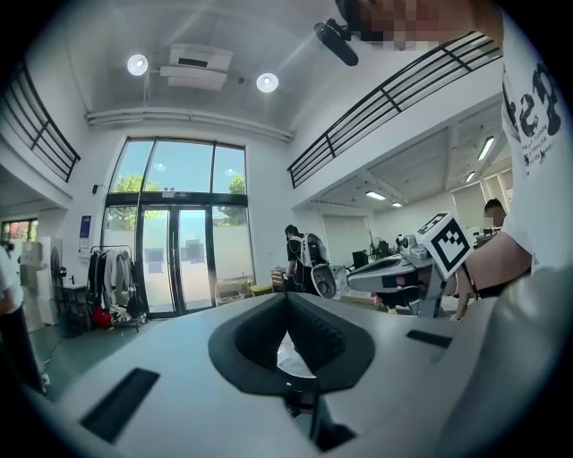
For point [327, 164] and point [387, 138], whose distance to the camera is larger? Tell me briefly.
=> Between point [387, 138] and point [327, 164], the one that lies farther from the camera is point [327, 164].
am i right that point [252, 133] is further from camera than point [174, 283]
Reply YES or NO.
=> YES
Of point [313, 163] and point [361, 114], which lies nearer to the camera? Tell me briefly.
=> The nearer to the camera, of point [313, 163] and point [361, 114], is point [361, 114].
For this image, determine the depth of point [240, 163]. [cm] Tell me briefly.
=> Point [240, 163] appears at a camera distance of 443 cm.
